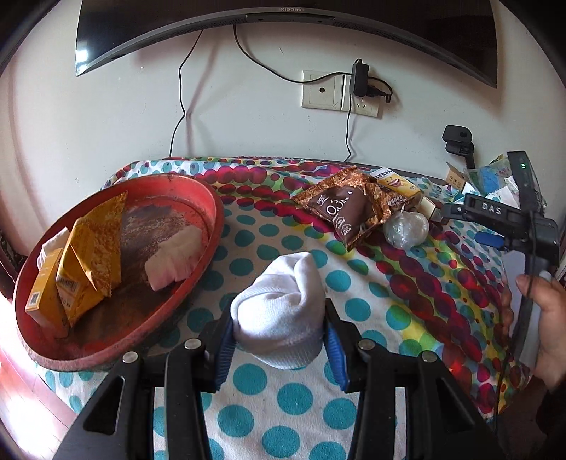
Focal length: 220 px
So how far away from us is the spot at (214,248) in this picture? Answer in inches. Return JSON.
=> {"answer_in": 7.0}
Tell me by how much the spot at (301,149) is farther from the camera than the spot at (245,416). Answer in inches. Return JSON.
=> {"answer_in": 13.4}
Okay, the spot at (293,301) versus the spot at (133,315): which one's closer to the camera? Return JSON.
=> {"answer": "spot at (293,301)"}
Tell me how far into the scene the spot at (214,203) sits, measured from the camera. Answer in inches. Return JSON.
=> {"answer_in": 9.2}
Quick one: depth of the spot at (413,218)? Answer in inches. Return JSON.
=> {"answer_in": 8.9}
